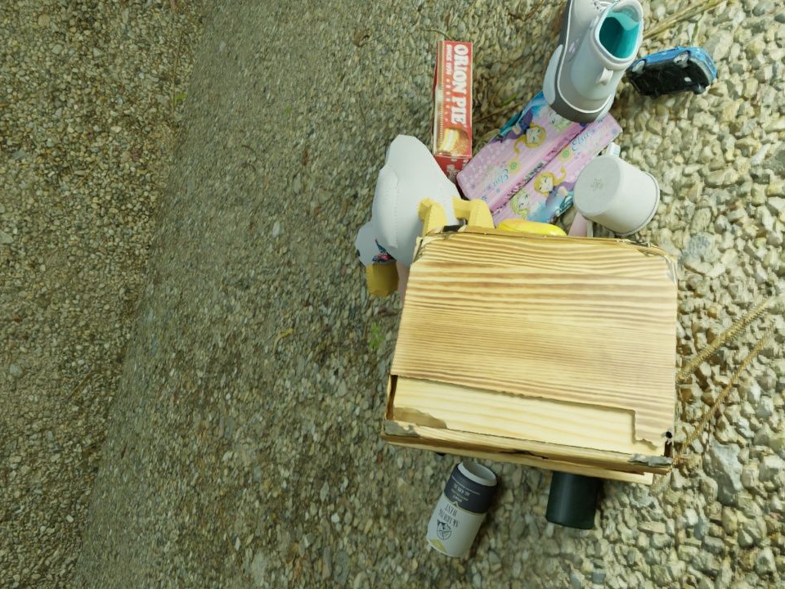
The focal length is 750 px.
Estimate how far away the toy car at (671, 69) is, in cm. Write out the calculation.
Edges: (625, 75), (716, 67)
Real span: about 11.0 cm
Span in the image = sqrt((716 - 625)^2 + (75 - 67)^2) = 91 px
Depth = focal length * real span / span in the image = 750 * 11.0 / 91 = 90.7 cm
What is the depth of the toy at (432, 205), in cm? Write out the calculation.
Edges: (368, 290), (483, 202)
Real span: about 21.5 cm
Span in the image = sqrt((483 - 368)^2 + (290 - 202)^2) = 145 px
Depth = focal length * real span / span in the image = 750 * 21.5 / 145 = 111.2 cm
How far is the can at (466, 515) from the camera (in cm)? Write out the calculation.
Edges: (483, 465), (442, 553)
Real span: about 13.0 cm
Span in the image = sqrt((483 - 442)^2 + (553 - 465)^2) = 97 px
Depth = focal length * real span / span in the image = 750 * 13.0 / 97 = 100.5 cm
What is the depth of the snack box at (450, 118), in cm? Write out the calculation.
Edges: (452, 40), (452, 180)
Real span: about 22.3 cm
Span in the image = 180 - 40 = 140 px
Depth = focal length * real span / span in the image = 750 * 22.3 / 140 = 119.5 cm
